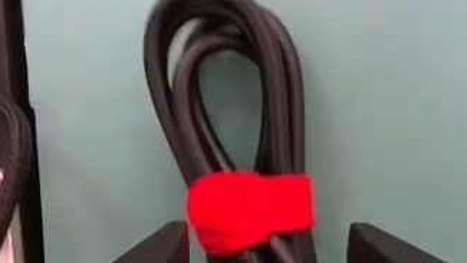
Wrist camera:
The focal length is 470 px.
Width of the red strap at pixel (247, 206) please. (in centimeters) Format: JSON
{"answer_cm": 1.9}

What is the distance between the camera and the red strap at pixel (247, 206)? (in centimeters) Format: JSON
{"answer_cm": 12.0}

